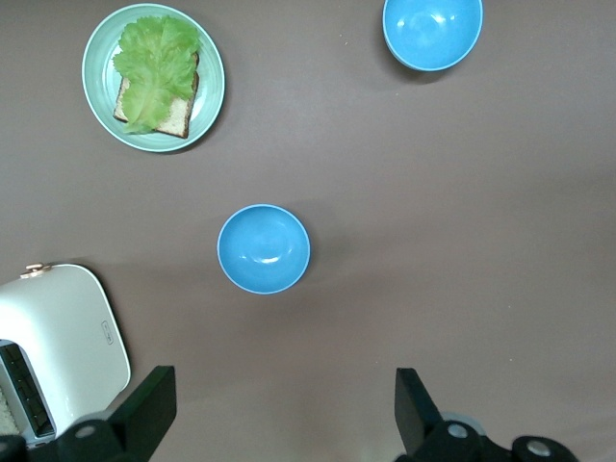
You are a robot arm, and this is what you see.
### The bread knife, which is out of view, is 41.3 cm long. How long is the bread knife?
The bread knife is 41.3 cm long.

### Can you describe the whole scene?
The view looks down on a plain grey-brown surface, with a plate of bread topped with lettuce at the upper left and a white toaster at the lower left. One blue bowl sits near the middle and another is at the top right, partly cut off by the edge. Two black gripper fingers reach in from the bottom.

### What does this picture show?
A robot's gripper is above a grey-brown surface with a plate holding bread and lettuce, two blue bowls and a white toaster.

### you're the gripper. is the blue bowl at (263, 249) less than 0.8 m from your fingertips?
Yes

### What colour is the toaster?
White

